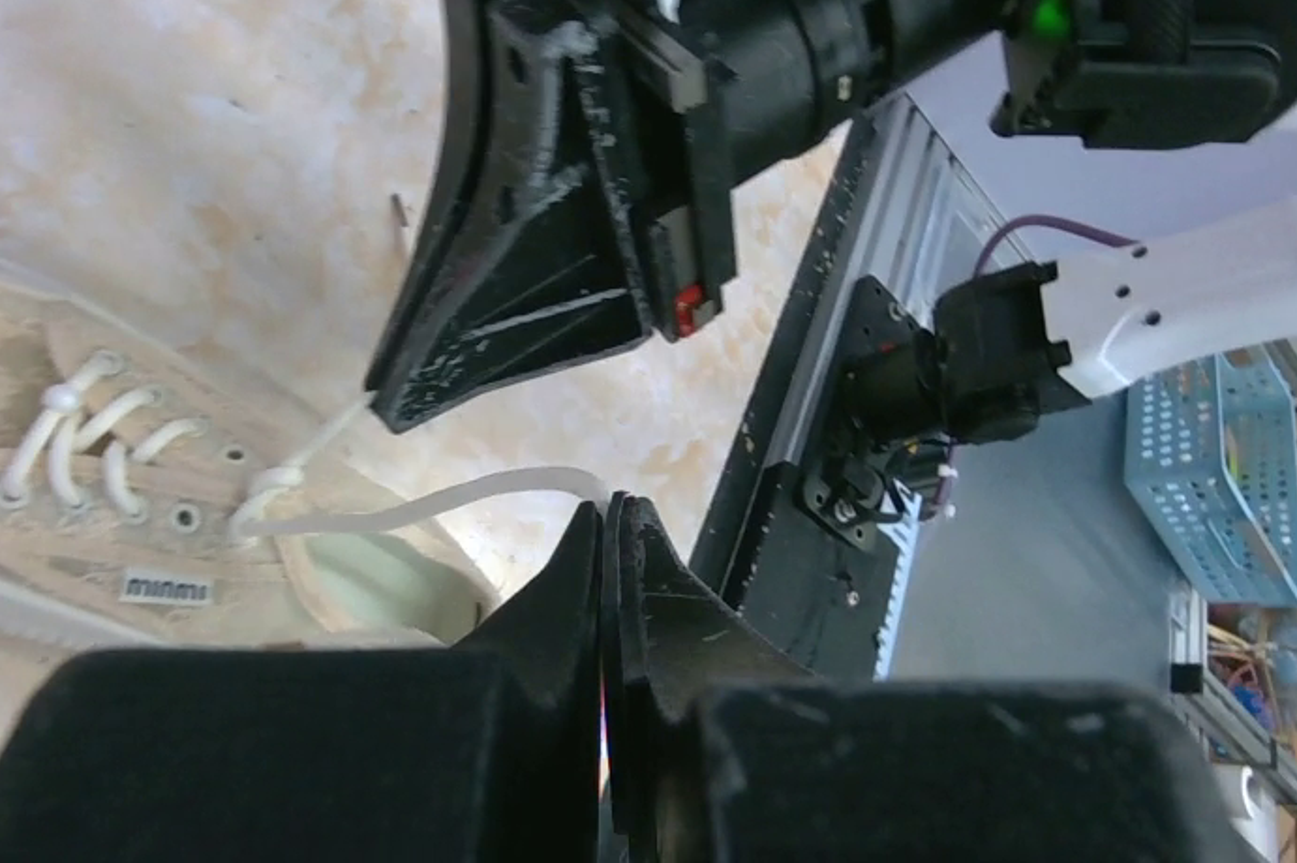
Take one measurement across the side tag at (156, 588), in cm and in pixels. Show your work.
Real size ≈ 2.6 cm
Edge pixels: (120, 584), (213, 596)
Size in pixels = √((213 − 120)² + (596 − 584)²) = 94 px
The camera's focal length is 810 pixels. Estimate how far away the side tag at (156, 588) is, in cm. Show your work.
Depth = focal length × real size ÷ size in pixels = 810 × 2.6 ÷ 94 = 22.4 cm
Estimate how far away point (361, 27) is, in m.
0.388
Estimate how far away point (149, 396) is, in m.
0.251
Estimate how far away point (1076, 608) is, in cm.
67.5
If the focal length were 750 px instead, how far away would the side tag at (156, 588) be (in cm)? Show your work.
Depth = focal length × real size ÷ size in pixels = 750 × 2.6 ÷ 94 = 20.7 cm
